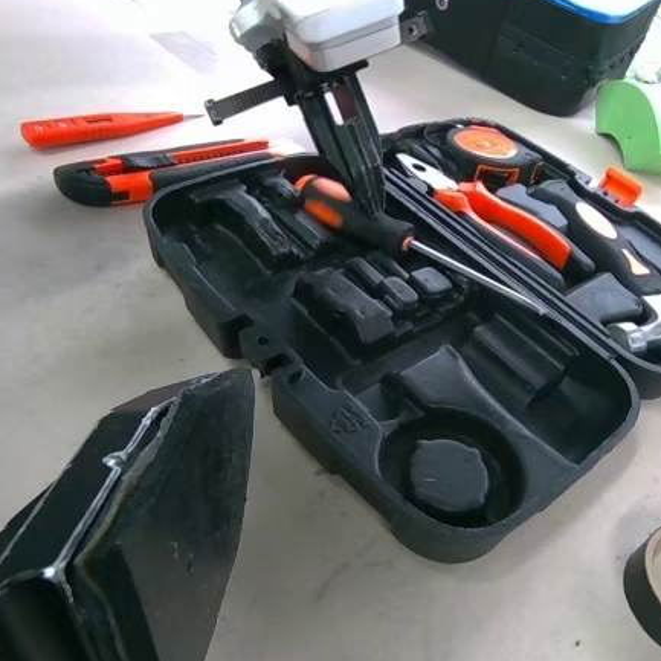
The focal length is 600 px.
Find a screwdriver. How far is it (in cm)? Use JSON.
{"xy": [92, 127], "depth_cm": 37.5}
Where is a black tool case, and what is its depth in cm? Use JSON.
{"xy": [458, 406], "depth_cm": 25.7}
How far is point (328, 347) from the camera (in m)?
0.284
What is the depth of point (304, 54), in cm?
25.3
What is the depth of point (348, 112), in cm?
30.0
